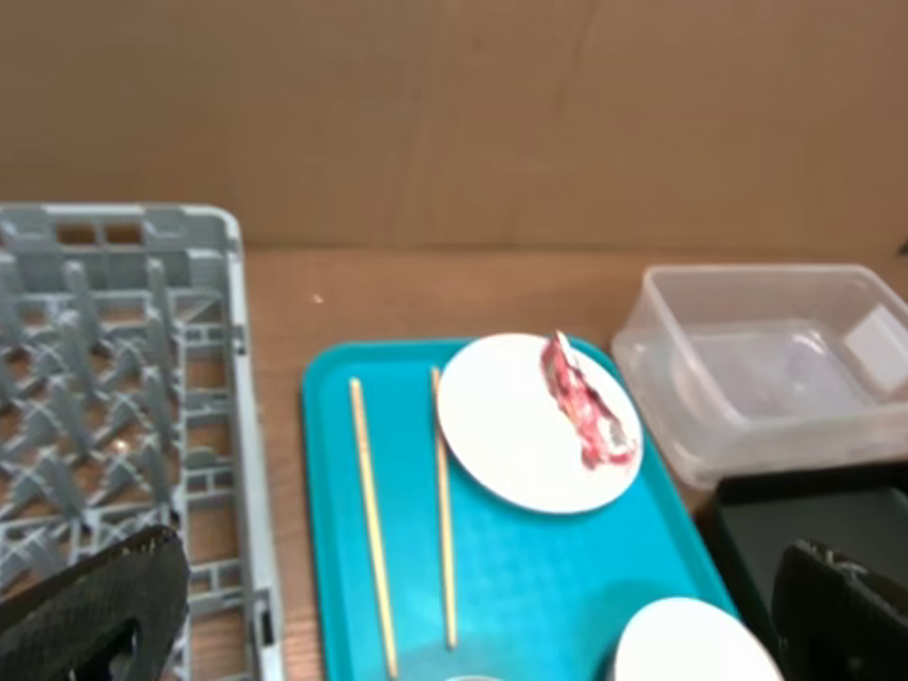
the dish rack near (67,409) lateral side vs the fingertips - left
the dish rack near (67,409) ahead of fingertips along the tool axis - 27.5 cm
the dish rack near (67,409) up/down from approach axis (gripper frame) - down by 14.8 cm
